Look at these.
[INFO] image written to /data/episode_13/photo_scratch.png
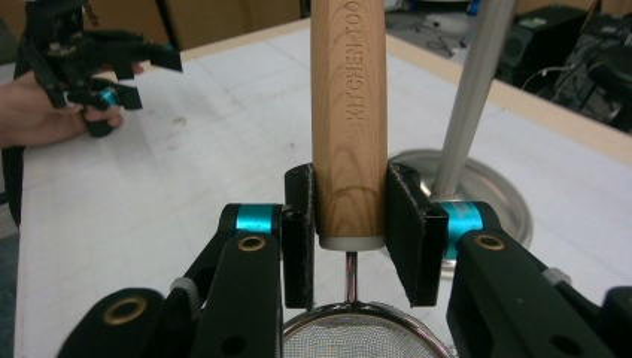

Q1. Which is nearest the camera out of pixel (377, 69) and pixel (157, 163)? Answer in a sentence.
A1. Pixel (377, 69) sits closer.

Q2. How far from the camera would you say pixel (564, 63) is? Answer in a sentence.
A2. Its depth is about 60.9 inches.

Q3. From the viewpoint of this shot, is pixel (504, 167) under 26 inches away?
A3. yes

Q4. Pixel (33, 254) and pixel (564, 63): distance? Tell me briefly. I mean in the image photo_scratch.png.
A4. Approximately 79.4 inches.

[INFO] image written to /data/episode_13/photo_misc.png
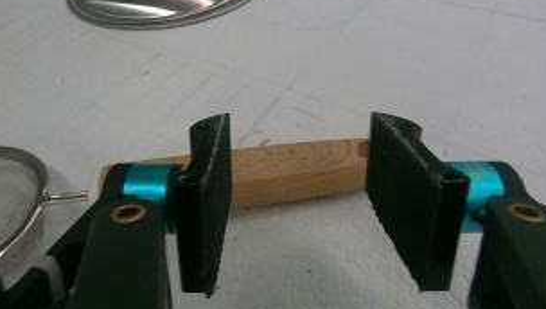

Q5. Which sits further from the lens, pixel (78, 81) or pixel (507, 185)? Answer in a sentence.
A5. That's pixel (78, 81).

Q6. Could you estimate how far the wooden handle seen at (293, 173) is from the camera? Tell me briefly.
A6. About 5.3 inches from the camera.

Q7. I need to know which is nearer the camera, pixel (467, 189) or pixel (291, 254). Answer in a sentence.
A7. Pixel (467, 189) is nearer.

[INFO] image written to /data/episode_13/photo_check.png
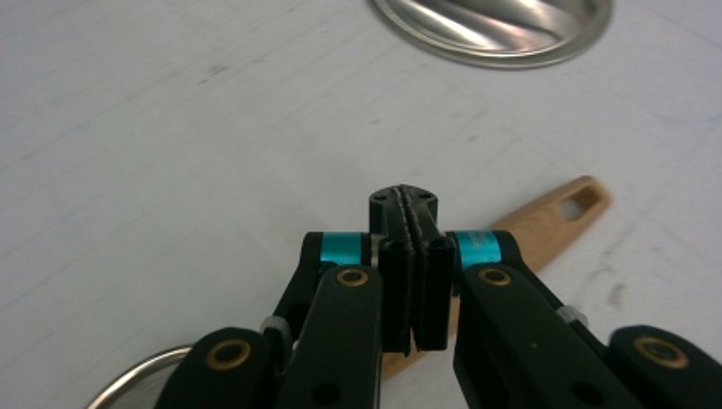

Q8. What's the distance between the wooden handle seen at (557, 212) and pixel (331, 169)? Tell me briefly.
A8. Straight line: 3.7 inches.

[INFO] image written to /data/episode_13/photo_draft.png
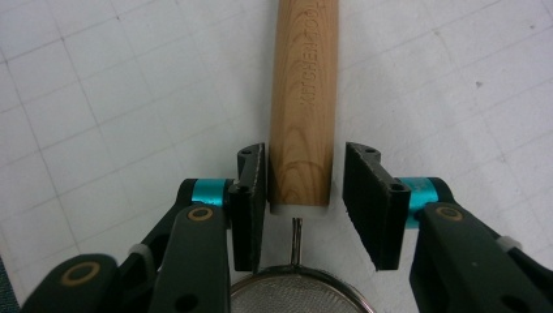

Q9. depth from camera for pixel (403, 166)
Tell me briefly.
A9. Estimated at 4.4 inches.

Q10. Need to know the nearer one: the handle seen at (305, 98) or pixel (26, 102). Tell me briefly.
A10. Should be the handle seen at (305, 98).

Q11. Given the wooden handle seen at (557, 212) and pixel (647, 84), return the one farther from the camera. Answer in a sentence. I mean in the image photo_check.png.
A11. The farther one is pixel (647, 84).

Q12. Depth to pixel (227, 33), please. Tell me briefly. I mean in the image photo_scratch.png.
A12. 71.2 inches, roughly.

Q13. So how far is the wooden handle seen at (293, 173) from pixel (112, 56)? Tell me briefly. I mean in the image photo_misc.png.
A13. About 5.5 inches, straight-line.

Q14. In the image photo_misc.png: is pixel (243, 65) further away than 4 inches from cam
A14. yes

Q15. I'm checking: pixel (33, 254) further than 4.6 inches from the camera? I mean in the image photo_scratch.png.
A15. yes

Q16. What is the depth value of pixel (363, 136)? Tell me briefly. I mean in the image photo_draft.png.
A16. Approximately 4.5 inches.

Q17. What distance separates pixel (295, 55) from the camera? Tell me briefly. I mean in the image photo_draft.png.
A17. Depth: 3.6 inches.

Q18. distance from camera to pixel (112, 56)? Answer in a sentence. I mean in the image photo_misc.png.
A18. Its depth is about 8.5 inches.

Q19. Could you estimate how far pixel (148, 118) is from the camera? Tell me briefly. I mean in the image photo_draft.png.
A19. Close to 4.4 inches.

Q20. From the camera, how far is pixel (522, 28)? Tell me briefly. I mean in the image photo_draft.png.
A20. Roughly 4.7 inches from the viewpoint.

